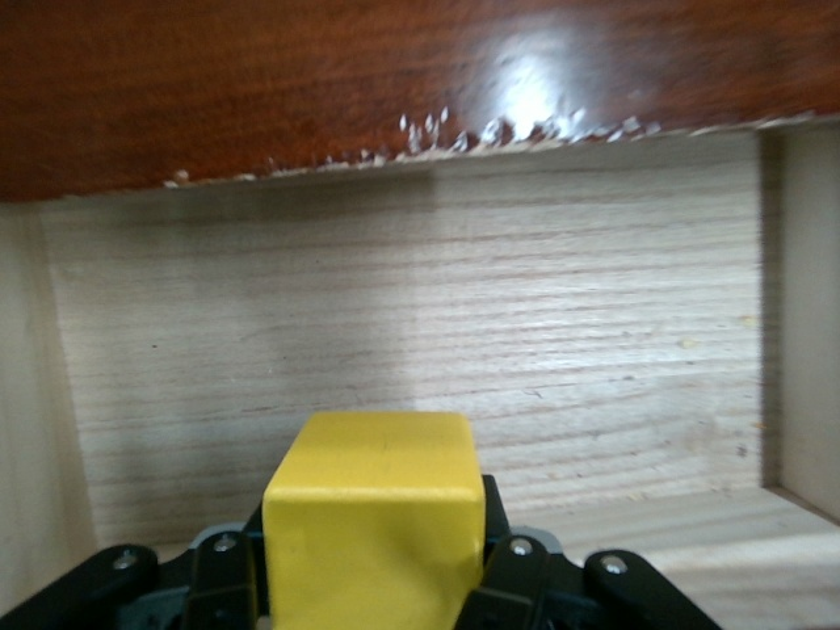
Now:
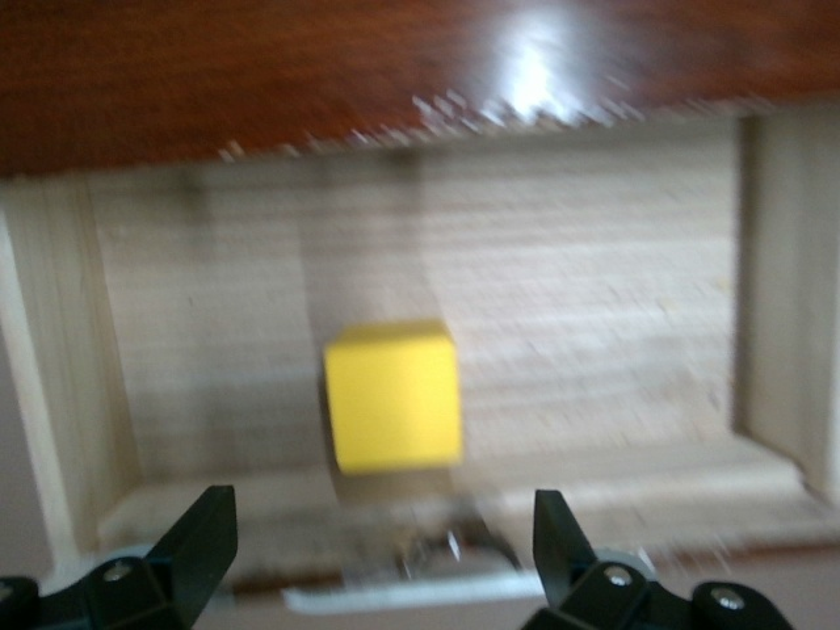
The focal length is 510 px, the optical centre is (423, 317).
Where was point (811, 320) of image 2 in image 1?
out of view
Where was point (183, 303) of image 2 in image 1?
[145, 349]
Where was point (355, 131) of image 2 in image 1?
[324, 155]
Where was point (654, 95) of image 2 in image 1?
[678, 109]
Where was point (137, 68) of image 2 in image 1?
[64, 84]
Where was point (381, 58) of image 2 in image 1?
[355, 69]
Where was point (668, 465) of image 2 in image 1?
[695, 528]
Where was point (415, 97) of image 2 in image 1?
[394, 114]
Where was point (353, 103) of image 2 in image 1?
[322, 121]
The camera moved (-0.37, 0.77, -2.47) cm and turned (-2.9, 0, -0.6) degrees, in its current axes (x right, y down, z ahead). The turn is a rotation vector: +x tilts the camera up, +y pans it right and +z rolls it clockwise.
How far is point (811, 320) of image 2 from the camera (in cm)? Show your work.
Match in image 1: out of view, so can't triangulate
Depth by eye ≈ 20.8 cm
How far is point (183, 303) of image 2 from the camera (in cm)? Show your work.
Match in image 1: (145, 349)
Lens distortion: small
Corrected for the turn = (145, 349) rotated by (2.9, 0, 0.6) degrees = (145, 320)
Parallax in x = 145 − 183 = -38 px
Pixels from centre = 145 − 423 = -278 px
Depth = (focal length × move right − pixels from centre × move ahead) ÷ parallax = (510 × (-0.37) − (-278) × (-2.47)) ÷ (-38) = (-188.7 − 686.66) ÷ (-38) = -875.36 ÷ (-38) = 23.0 cm
